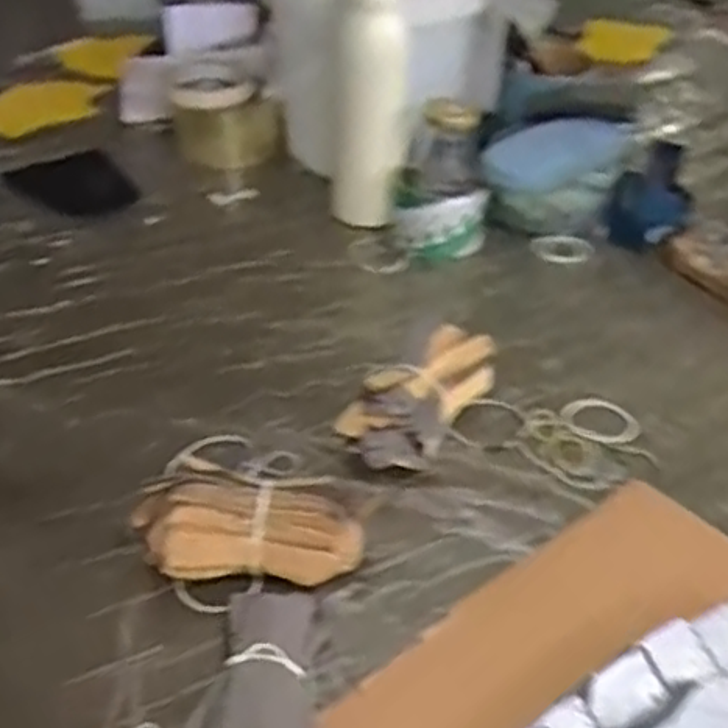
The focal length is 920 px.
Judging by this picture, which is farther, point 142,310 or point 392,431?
point 142,310

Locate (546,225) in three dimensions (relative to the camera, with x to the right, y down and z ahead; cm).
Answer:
(16.6, -12.6, 82.6)

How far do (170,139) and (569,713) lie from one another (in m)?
0.757

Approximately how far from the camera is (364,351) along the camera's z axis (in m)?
0.703

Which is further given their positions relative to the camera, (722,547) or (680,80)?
(680,80)

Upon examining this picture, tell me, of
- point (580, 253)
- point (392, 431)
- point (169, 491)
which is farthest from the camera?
point (580, 253)

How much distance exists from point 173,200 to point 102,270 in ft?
0.472

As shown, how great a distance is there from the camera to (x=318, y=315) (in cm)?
74.0

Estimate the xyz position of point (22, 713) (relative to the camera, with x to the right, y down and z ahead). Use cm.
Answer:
(-16.2, 16.5, 44.3)

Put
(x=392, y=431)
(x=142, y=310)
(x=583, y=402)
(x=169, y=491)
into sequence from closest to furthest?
(x=169, y=491)
(x=392, y=431)
(x=583, y=402)
(x=142, y=310)

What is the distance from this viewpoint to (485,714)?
0.448m

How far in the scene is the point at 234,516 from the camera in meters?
0.494

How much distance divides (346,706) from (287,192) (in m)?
0.560

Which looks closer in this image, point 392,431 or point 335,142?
point 392,431

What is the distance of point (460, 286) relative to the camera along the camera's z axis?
2.507ft

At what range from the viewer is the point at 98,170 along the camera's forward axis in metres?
0.954

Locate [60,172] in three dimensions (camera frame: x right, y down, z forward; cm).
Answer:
(-30.5, -19.3, 92.5)

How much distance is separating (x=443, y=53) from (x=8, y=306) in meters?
0.440

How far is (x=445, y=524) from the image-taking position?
21.74 inches

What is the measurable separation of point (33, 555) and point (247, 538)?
0.125 metres

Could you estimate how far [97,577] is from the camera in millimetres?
507

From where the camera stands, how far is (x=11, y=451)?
23.18 inches

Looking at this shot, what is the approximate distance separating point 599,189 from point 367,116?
0.215m
